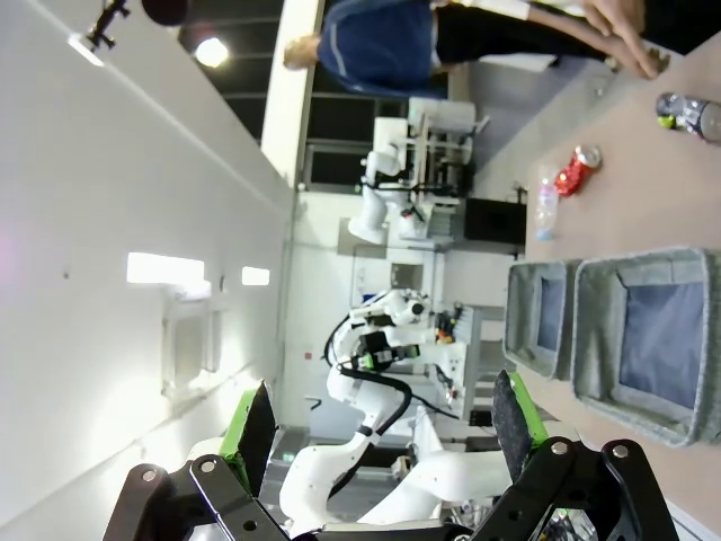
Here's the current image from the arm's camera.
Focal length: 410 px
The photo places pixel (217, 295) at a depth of 3.58 m.
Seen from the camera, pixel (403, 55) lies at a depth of 1.97 m.
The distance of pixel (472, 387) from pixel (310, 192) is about 4.86 m.
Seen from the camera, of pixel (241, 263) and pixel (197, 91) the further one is pixel (241, 263).
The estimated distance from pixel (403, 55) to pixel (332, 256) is 4.07 m.
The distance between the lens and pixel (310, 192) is 6.26 m.
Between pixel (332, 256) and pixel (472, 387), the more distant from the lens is pixel (332, 256).
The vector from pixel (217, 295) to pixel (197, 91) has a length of 1.77 m.
